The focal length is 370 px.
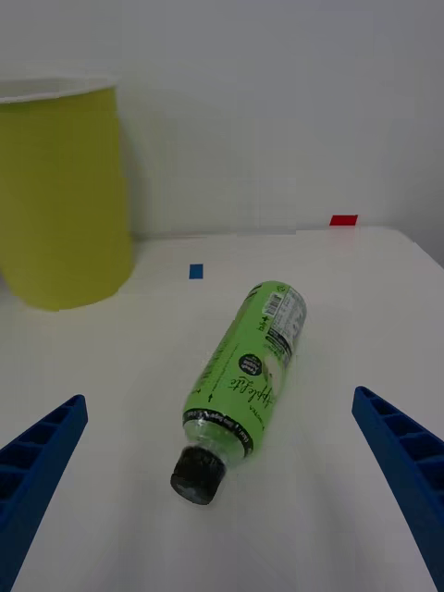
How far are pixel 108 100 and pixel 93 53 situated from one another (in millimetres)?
124

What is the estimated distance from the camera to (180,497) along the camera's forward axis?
0.255 m

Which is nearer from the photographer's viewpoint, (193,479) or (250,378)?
(193,479)

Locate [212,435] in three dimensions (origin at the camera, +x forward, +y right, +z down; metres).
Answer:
(0.241, -0.004, 0.091)

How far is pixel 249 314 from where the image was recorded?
1.044ft

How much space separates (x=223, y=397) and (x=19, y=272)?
285 mm

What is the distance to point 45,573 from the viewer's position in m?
0.221

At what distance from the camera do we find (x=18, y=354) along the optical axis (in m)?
0.376

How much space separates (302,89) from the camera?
462 mm

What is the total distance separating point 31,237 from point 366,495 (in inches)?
14.66

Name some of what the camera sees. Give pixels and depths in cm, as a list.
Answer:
- bottle [244,370]: 26.8 cm
- light green bin [60,195]: 35.1 cm

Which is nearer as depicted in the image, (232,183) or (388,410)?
(388,410)

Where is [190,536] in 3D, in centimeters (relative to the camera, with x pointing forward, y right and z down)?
(23.4, -1.8, 15.5)

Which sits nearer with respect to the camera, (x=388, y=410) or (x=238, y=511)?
(x=388, y=410)

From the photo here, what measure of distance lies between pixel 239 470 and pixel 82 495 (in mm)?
114

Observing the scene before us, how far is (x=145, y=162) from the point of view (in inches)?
19.89

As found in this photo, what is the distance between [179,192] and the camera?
536 mm

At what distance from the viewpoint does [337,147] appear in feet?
1.671
